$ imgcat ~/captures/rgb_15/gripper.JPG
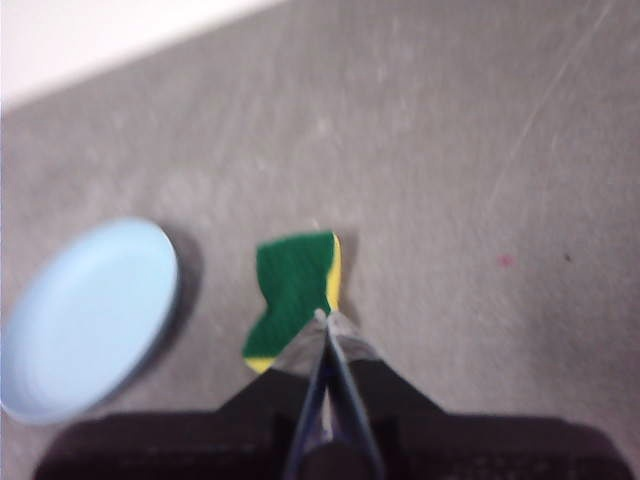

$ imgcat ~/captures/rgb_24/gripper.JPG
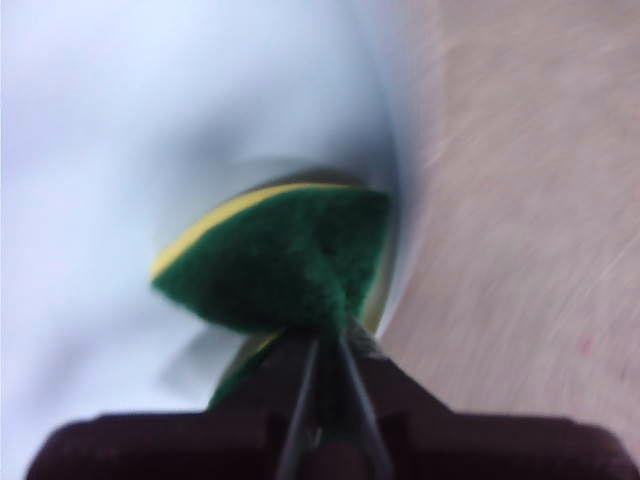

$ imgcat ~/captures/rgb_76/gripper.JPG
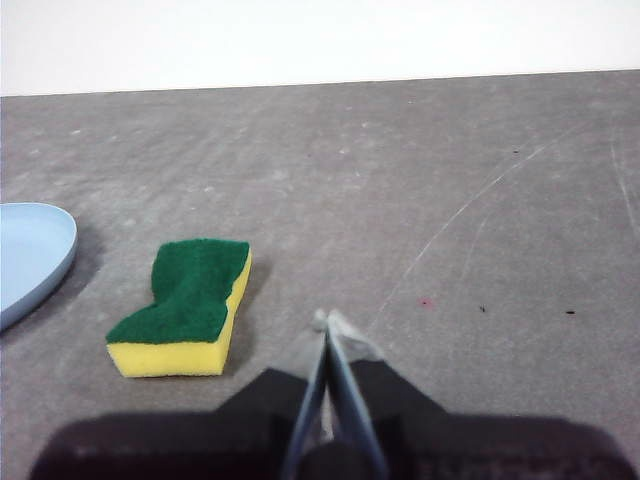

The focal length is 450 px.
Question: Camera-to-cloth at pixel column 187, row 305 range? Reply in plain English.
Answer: It's about 27.4cm away.

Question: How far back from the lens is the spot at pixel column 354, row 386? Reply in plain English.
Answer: I'd estimate 8.9cm.

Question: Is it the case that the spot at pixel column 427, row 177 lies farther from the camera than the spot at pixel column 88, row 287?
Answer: Yep.

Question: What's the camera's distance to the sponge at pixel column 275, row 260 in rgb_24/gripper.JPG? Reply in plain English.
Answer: Looks like 13.8cm.

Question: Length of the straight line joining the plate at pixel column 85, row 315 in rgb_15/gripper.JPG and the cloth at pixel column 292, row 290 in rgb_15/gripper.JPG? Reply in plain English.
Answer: Somewhere around 24.3cm.

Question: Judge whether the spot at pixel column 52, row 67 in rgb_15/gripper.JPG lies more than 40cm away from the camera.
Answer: Yep.

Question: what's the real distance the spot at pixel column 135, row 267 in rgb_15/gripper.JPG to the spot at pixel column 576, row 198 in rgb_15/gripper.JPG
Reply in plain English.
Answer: Somewhere around 39.1cm.

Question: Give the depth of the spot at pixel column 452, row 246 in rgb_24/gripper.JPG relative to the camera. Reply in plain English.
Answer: The depth is 26.3cm.

